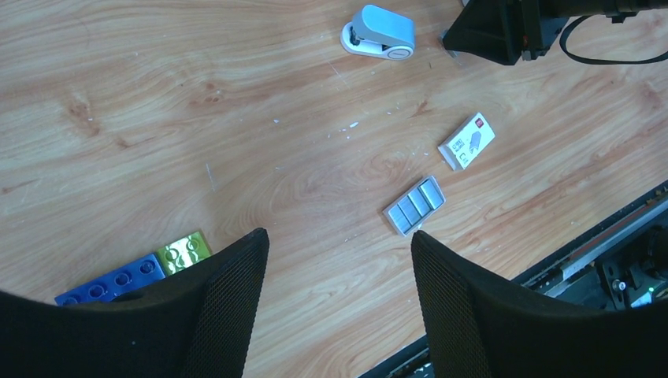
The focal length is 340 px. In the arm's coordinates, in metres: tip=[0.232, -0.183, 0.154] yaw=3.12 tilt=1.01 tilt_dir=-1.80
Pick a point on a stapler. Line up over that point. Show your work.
Stapler: at (379, 35)
Where the gripper would land: (284, 229)
Offset right in the image: about 0.065 m
Offset up in the image: about 0.164 m
Image right, in the arm's axes = (cos(yaw), sin(yaw)) = (cos(3.12), sin(3.12)) = (-1.000, 0.022)
Image up, in the arm's axes = (-sin(yaw), cos(yaw)) = (-0.022, -1.000)
Move = offset right * image right + offset up * image up = 0.065 * (-1.000, 0.022) + 0.164 * (-0.022, -1.000) = (-0.069, -0.163) m
Target = tip + move = (0.232, -0.183) + (-0.069, -0.163) = (0.163, -0.346) m
Distance to move = sqrt((-0.069)^2 + (-0.163)^2) = 0.177 m
Lined up before the move (within 0.02 m)? 0.177 >= 0.02, so no
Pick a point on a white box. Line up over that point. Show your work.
White box: at (462, 146)
Where the gripper would land: (284, 229)
Offset right in the image: about 0.165 m
Offset up in the image: about 0.085 m
Image right, in the arm's axes = (cos(yaw), sin(yaw)) = (cos(3.12), sin(3.12)) = (-1.000, 0.022)
Image up, in the arm's axes = (-sin(yaw), cos(yaw)) = (-0.022, -1.000)
Move = offset right * image right + offset up * image up = 0.165 * (-1.000, 0.022) + 0.085 * (-0.022, -1.000) = (-0.167, -0.081) m
Target = tip + move = (0.232, -0.183) + (-0.167, -0.081) = (0.065, -0.264) m
Distance to move = sqrt((-0.167)^2 + (-0.081)^2) = 0.186 m
Lined up before the move (within 0.02 m)? 0.186 >= 0.02, so no
